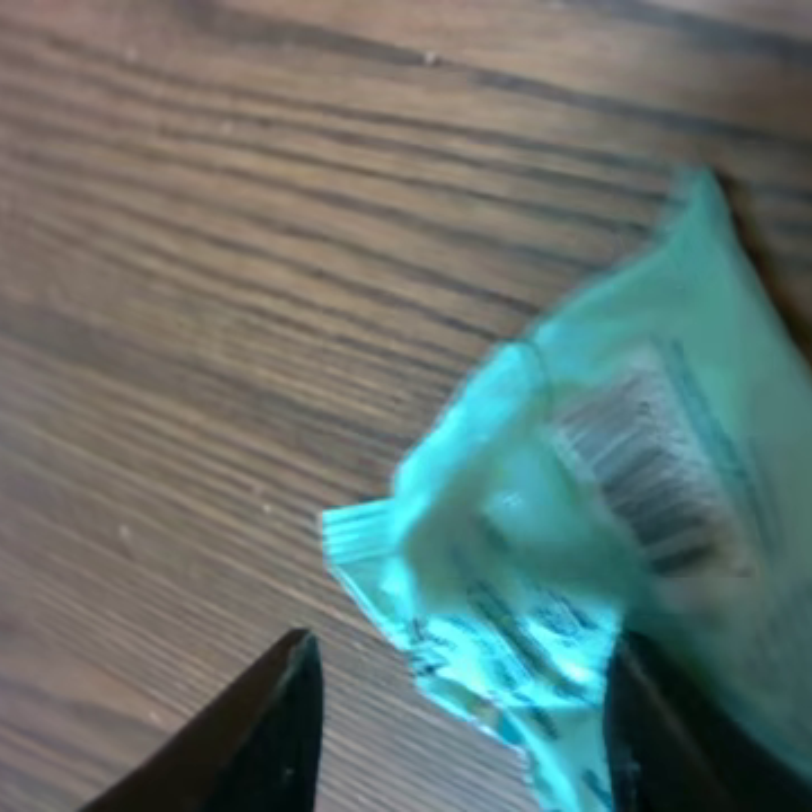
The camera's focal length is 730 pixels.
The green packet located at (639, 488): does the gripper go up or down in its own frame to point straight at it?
Up
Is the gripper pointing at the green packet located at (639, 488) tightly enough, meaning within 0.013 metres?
No
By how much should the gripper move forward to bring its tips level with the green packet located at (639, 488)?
1.1 centimetres
